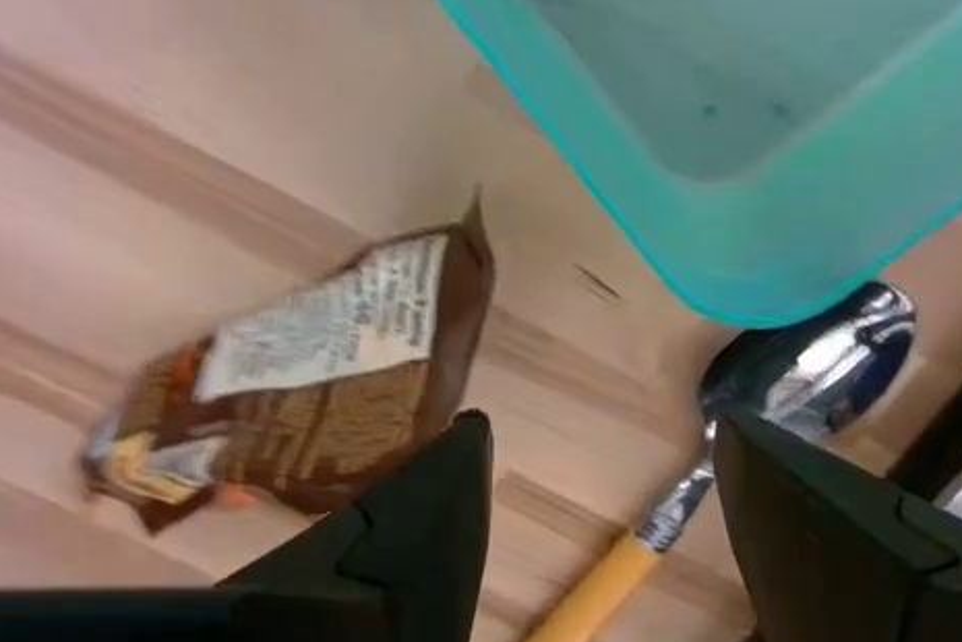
Relative to my fingers, the brown food packet at (301,388) is on my left.
Distance from the claw tips to the green bin at (830,108) is estimated at 9.9 centimeters.
To bring the tool in line with the orange-handled spoon at (675,512), nudge it right.
Viewed through the wrist-mounted camera, the orange-handled spoon at (675,512) is displaced vertically from the gripper's boresight by 6.1 centimeters down.
